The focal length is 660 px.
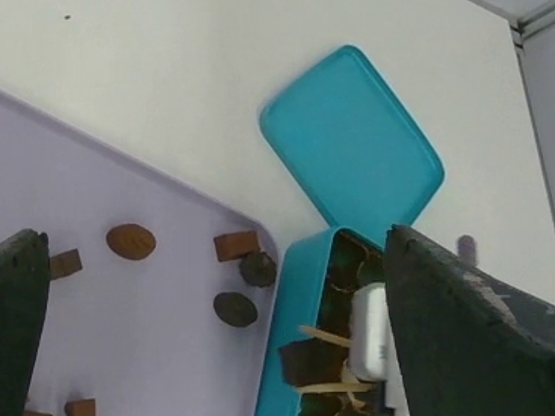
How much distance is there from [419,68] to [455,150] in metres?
0.106

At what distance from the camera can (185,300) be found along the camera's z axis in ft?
1.643

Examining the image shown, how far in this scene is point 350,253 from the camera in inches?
22.17

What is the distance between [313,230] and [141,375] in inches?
8.49

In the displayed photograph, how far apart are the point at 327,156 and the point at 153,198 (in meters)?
0.201

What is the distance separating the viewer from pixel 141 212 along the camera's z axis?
0.498m

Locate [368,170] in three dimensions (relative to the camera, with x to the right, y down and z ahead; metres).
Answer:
(0.090, -0.039, 0.670)

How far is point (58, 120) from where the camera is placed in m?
0.466

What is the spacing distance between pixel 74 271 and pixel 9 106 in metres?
0.129

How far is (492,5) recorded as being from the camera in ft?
3.128

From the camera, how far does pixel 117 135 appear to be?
50.7 centimetres

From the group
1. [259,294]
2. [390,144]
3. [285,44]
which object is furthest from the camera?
[390,144]

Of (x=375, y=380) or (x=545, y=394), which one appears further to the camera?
(x=375, y=380)

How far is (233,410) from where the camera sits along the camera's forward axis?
1.636 feet

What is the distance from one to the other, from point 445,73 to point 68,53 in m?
0.490

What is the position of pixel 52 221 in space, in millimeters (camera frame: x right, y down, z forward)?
(-160, 10, 452)

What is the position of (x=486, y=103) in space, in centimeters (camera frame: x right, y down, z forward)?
(26.5, -13.5, 85.2)

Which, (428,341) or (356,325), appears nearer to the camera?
(428,341)

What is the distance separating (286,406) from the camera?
0.476 meters

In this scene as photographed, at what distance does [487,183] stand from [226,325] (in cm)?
42.1

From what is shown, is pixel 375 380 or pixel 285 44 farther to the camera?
pixel 285 44

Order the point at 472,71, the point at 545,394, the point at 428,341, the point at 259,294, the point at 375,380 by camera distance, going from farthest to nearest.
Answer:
the point at 472,71 → the point at 259,294 → the point at 375,380 → the point at 428,341 → the point at 545,394

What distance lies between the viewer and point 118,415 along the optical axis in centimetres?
44.5
